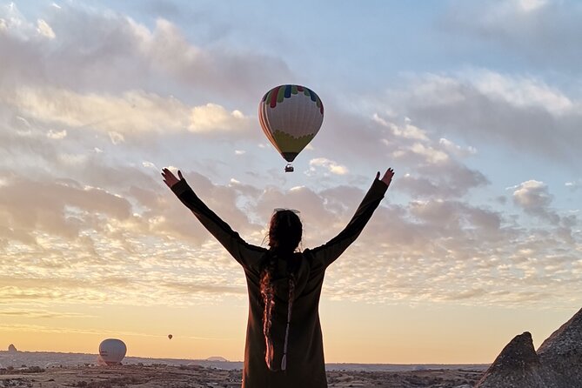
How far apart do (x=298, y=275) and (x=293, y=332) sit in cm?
45

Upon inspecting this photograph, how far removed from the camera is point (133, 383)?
53.1 meters

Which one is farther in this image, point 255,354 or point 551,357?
point 551,357

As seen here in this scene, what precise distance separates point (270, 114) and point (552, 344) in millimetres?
11594

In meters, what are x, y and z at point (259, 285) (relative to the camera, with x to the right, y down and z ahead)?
(-0.21, 0.63, 4.76)

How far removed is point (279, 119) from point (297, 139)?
1.07m

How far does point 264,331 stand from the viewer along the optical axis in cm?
472

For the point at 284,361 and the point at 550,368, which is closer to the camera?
the point at 284,361

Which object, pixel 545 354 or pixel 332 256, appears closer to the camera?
pixel 332 256

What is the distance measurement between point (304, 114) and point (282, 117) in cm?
81

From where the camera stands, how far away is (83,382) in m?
51.2

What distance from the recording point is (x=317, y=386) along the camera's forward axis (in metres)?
4.77

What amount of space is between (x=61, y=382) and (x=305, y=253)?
52064 mm

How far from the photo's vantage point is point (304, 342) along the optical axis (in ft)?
15.7

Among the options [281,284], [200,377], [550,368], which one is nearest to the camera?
[281,284]

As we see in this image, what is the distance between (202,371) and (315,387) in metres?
78.1

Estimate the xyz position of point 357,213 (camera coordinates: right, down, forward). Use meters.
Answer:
(0.49, 0.15, 5.16)

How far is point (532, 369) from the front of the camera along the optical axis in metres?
17.5

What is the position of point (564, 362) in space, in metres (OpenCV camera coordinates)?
(7.32, 4.51, 18.62)

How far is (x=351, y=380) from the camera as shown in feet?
192

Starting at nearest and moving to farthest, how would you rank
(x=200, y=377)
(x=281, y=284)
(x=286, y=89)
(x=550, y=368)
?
(x=281, y=284), (x=550, y=368), (x=286, y=89), (x=200, y=377)

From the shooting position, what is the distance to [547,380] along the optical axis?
1766 cm

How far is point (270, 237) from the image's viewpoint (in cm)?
472
